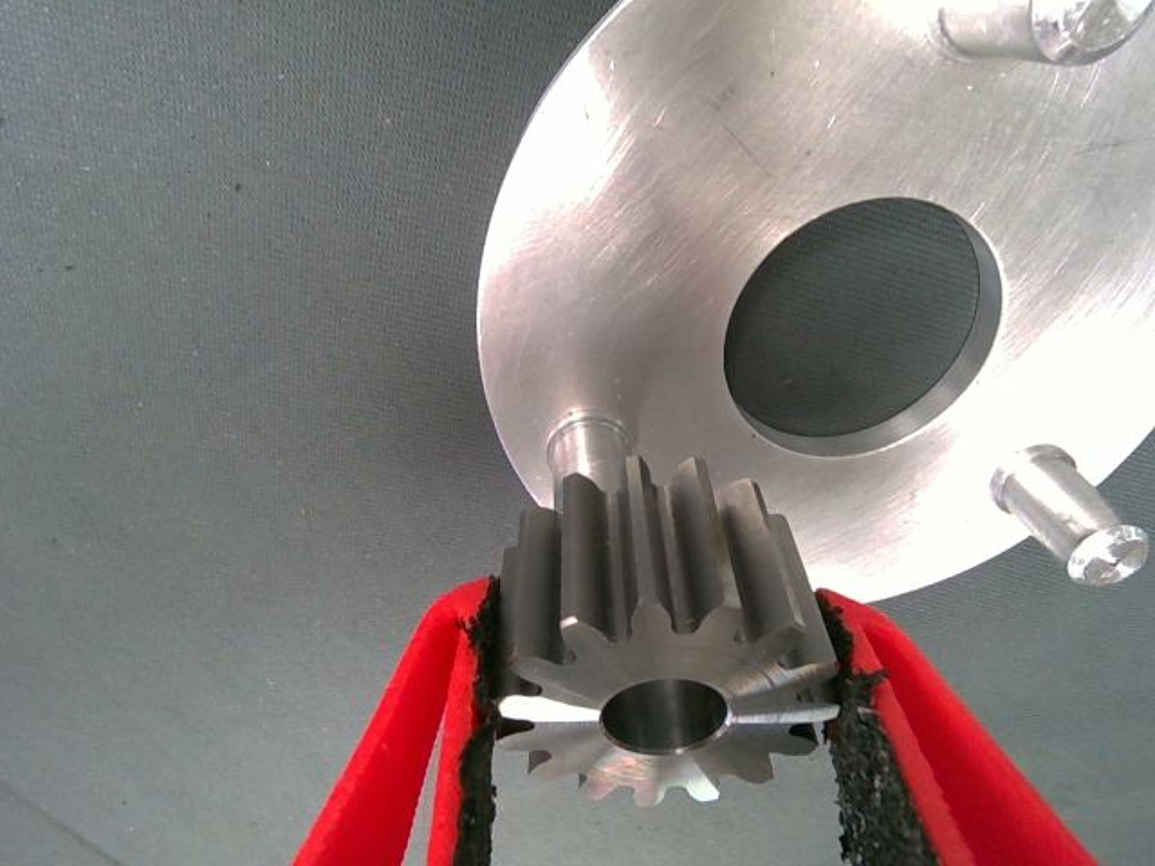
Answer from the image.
Is the gear's width under 6 cm? Answer: Yes.
Camera-to-gear range in centimeters? Answer: 7.6
